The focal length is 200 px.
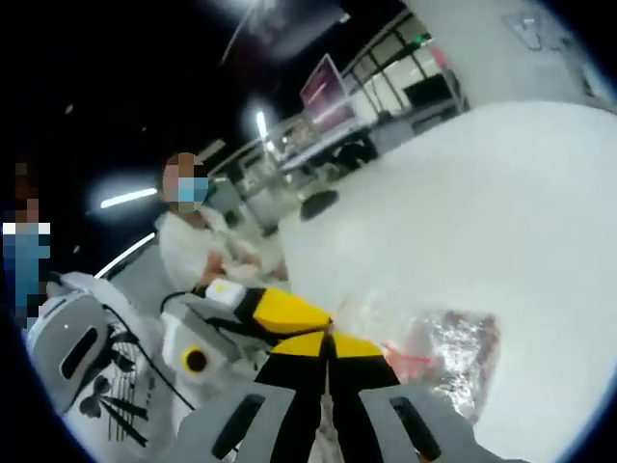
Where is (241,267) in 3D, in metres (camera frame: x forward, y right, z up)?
(0.669, -0.285, -0.097)

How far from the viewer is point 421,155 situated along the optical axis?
423mm

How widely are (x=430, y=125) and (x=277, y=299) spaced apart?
2.439 metres

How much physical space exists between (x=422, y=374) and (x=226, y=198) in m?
3.964

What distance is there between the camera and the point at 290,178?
4.249 m

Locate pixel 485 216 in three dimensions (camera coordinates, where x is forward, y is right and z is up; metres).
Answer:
(0.165, 0.172, 0.025)

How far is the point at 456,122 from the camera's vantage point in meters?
0.570

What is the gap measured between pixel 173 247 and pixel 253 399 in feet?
2.160

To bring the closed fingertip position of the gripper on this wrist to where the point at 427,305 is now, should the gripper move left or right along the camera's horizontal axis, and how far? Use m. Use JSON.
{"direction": "right", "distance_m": 0.069}

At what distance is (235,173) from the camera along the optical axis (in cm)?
343.7

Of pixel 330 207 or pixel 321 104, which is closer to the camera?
pixel 330 207

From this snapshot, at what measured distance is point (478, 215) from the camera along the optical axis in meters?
0.173

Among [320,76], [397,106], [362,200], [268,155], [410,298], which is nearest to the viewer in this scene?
[410,298]

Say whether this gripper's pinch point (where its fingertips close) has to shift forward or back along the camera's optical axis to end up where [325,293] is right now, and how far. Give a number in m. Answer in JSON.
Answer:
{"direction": "forward", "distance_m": 0.085}

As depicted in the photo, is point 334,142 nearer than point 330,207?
No

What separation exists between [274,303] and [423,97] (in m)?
3.350

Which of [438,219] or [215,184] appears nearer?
[438,219]

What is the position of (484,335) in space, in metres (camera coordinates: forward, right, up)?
(0.069, 0.080, -0.047)

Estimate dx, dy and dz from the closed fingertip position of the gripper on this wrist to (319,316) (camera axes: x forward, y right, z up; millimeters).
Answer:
(-9, -13, 8)

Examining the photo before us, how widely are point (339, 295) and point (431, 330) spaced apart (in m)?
0.113

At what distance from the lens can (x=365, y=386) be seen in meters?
0.061

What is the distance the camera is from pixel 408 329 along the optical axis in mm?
112

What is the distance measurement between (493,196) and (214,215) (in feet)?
2.885

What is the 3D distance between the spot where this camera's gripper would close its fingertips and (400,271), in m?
0.086

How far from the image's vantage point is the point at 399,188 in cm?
33.4

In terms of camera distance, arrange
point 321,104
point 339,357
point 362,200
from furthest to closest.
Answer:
point 321,104 > point 362,200 > point 339,357

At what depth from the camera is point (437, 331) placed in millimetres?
91
